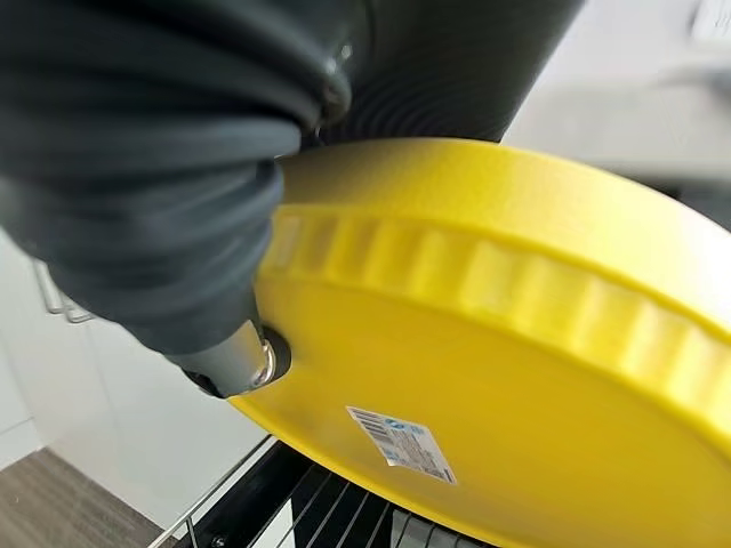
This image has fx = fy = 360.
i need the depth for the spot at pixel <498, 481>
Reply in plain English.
From the lens, the spot at pixel <498, 481> is about 13.5cm away.
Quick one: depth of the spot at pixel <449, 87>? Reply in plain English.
From where the picture was taken, the spot at pixel <449, 87> is about 7.3cm away.
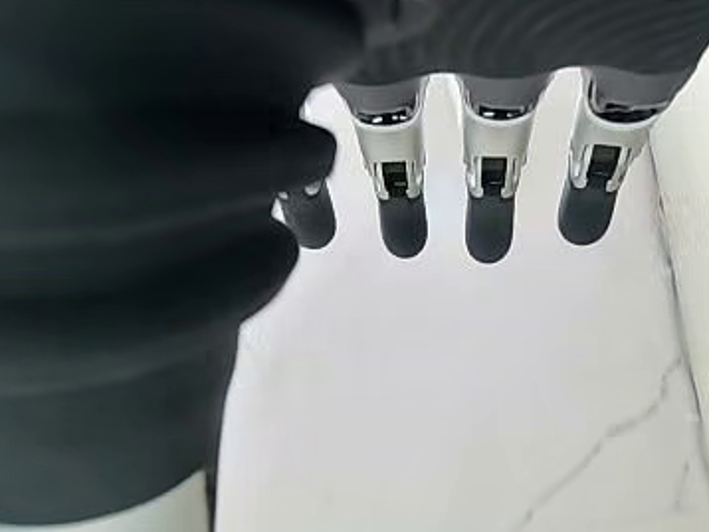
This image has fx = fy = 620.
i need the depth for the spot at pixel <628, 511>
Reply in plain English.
From the lens, the spot at pixel <628, 511> is about 80.7cm away.
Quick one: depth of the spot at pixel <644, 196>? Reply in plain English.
From where the picture was taken, the spot at pixel <644, 196> is about 72.2cm away.
